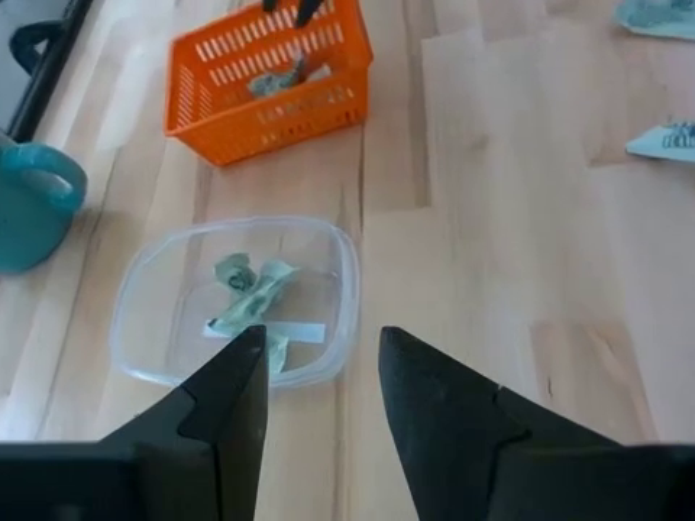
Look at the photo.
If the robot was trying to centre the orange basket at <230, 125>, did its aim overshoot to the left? no
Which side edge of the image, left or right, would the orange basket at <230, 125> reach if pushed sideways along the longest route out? right
